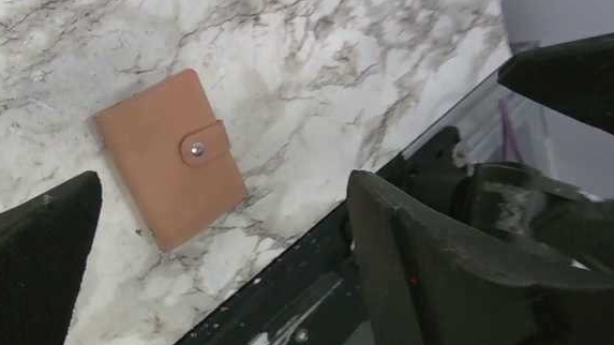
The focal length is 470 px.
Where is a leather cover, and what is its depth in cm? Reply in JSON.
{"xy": [186, 186], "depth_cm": 31.8}
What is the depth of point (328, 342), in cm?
43.3
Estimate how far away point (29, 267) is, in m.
0.098
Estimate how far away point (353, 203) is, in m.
0.146
